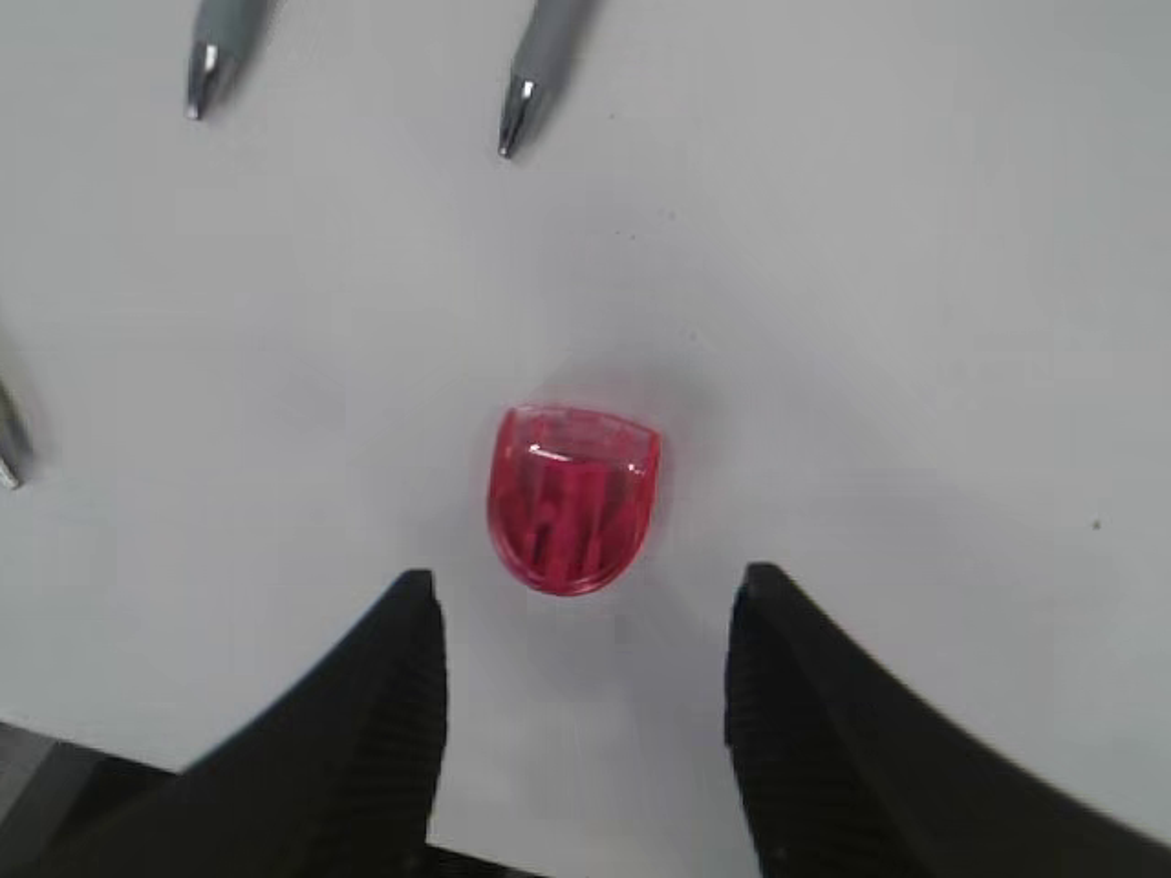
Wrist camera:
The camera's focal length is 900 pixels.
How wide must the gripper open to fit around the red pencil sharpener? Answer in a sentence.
Width-wise, the red pencil sharpener comes in at 37 millimetres.
